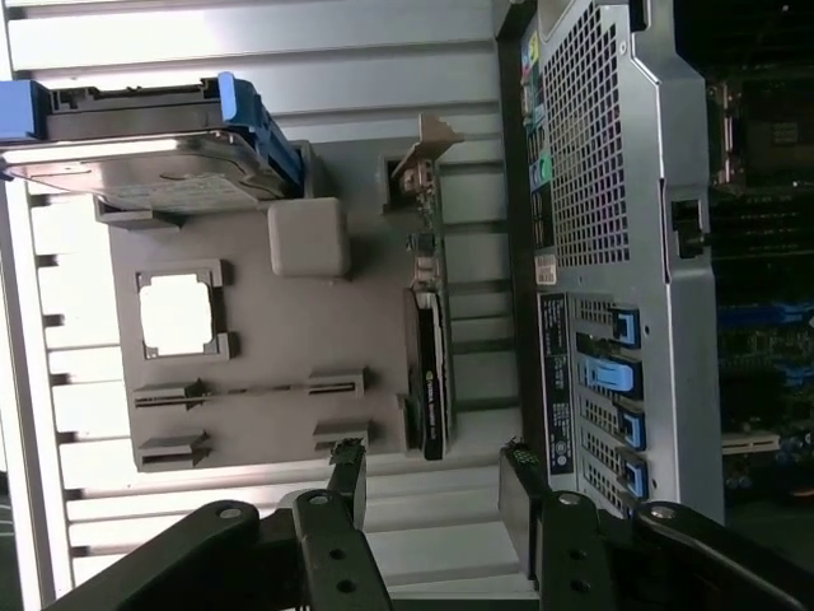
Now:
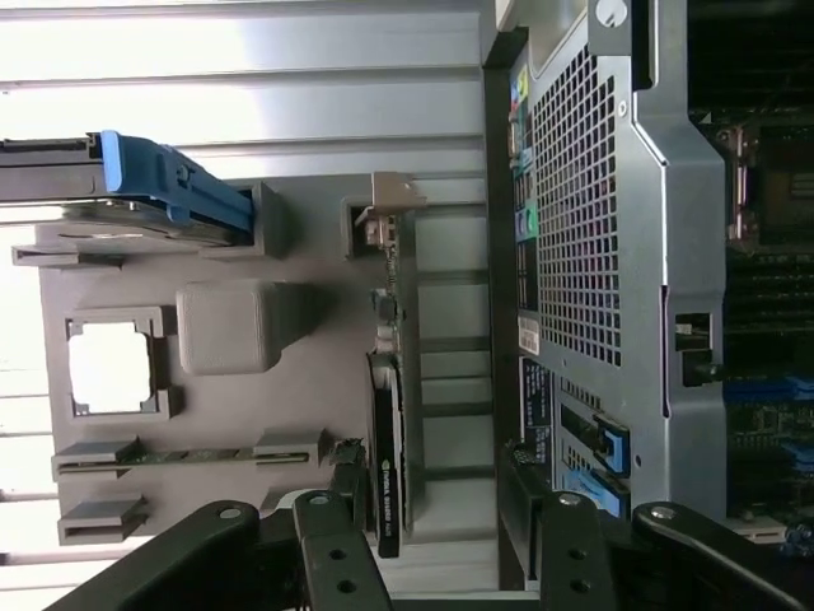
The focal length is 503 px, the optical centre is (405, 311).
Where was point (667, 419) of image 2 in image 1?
[668, 285]
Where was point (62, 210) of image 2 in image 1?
[176, 143]
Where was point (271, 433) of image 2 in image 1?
[319, 370]
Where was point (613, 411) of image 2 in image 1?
[624, 299]
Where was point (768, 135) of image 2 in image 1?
[749, 89]
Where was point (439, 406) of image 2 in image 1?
[466, 344]
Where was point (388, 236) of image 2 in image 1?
[426, 178]
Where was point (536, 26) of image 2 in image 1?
out of view
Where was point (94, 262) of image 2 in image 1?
[164, 219]
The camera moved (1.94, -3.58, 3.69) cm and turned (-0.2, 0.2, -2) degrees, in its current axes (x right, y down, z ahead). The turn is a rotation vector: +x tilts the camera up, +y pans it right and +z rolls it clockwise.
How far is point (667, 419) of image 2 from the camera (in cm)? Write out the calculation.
In image 1: (668, 285)
Lens distortion: small
With the camera's turn undone = (668, 285) rotated by (0.2, -0.2, 2) degrees = (667, 292)
Shift in y = 292 - 419 = -127 px
Pixels from centre = 292 - 311 = -19 px
Depth = (focal length × move down - pixels from centre × move ahead) / shift = (503 × (-3.58) - (-19) × 3.69) / (-127) = (-1800.74 - (-70.11)) / (-127) = -1730.63 / (-127) = 13.6 cm
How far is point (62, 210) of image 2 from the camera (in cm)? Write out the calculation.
In image 1: (176, 143)
Lens distortion: small
With the camera's turn undone = (176, 143) rotated by (0.2, -0.2, 2) degrees = (180, 133)
Shift in x = 180 - 62 = 118 px
Pixels from centre = 180 - 405 = -225 px
Depth = (focal length × move right - pixels from centre × move ahead) / shift = (503 × 1.94 - (-225) × 3.69) / 118 = (975.82 - (-830.25)) / 118 = 1806.07 / 118 = 15.3 cm
